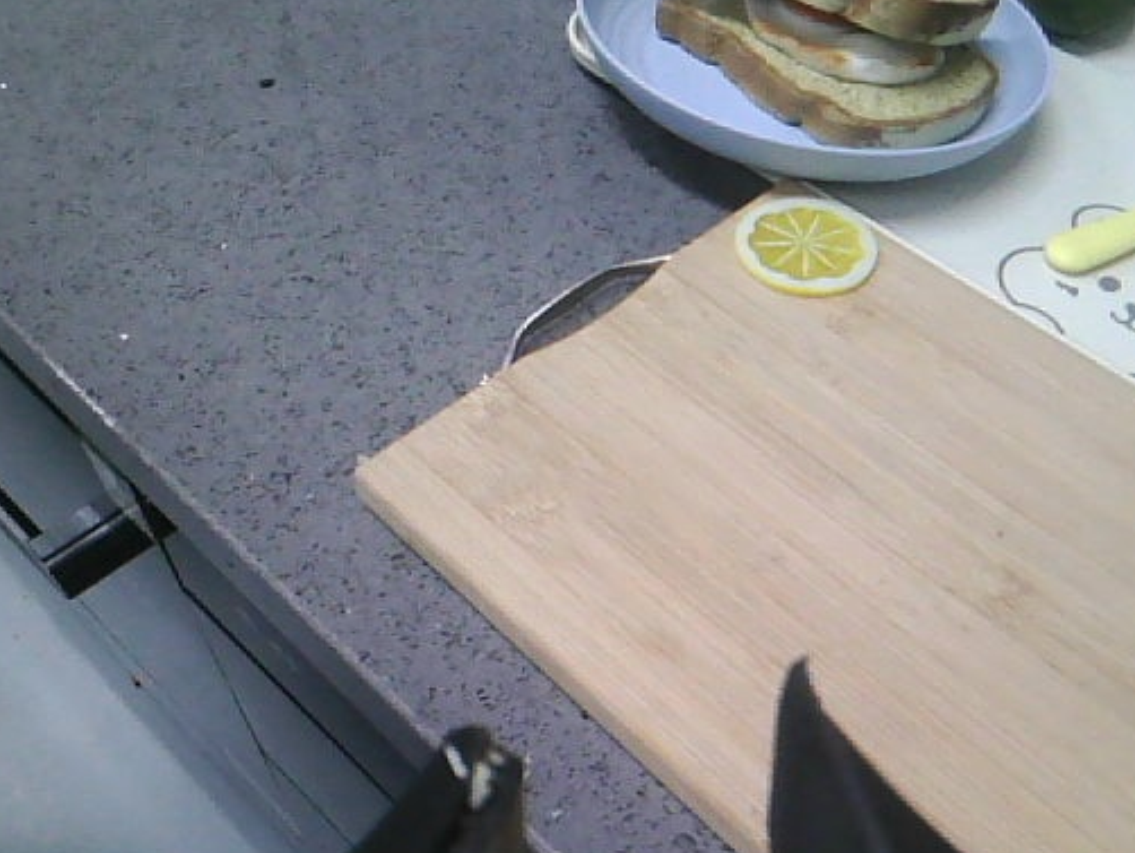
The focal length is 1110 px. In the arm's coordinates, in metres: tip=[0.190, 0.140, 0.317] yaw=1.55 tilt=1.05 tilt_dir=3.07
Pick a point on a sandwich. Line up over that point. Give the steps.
Sandwich: pixel (855, 59)
Where the gripper would land: below the picture
Gap right in the picture ≈ 0.110 m
Gap up in the picture ≈ 0.410 m
Picture right, in the arm's axes = (cos(yaw), sin(yaw)) = (cos(1.55), sin(1.55)) = (0.021, 1.000)
Picture up, in the arm's axes = (-sin(yaw), cos(yaw)) = (-1.000, 0.021)
Move = gap right × picture right + gap up × picture up = 0.110 × (0.021, 1.000) + 0.410 × (-1.000, 0.021) = (-0.408, 0.119) m
Target = tip + move = (0.190, 0.140) + (-0.408, 0.119) = (-0.218, 0.259) m
Length of the move = √((-0.408)² + 0.119²) = 0.425 m
Lined up before the move (within 0.02 m)? 0.425 ≥ 0.02, so no
